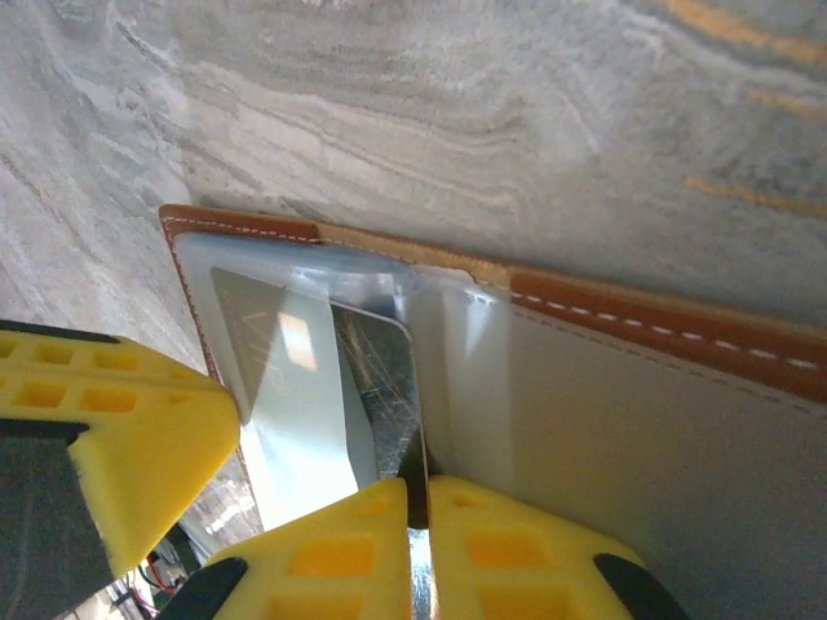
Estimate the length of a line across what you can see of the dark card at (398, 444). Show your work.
Real span ≈ 3.9 cm
Edge pixels: (366, 314), (420, 528)
Span in the image = √((420 - 366)² + (528 - 314)²) = 221 px
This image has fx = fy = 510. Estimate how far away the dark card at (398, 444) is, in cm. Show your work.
Depth = focal length · real span / span in the image = 510 · 3.9 / 221 = 9.0 cm
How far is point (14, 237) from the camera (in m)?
0.30
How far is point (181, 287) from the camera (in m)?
0.15
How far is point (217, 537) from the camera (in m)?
0.27
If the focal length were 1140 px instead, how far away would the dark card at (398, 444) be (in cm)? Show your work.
Depth = focal length · real span / span in the image = 1140 · 3.9 / 221 = 20.1 cm
